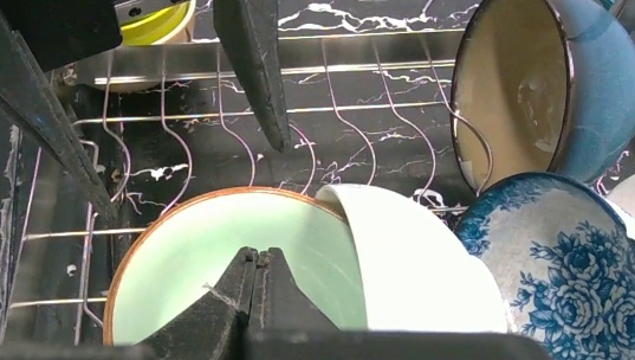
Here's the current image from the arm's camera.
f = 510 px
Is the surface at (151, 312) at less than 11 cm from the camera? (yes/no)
no
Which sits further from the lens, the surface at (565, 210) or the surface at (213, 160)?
the surface at (213, 160)
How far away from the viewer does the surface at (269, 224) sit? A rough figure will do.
22 cm
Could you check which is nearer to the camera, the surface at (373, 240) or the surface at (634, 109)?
the surface at (373, 240)
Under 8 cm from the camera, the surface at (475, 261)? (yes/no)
no
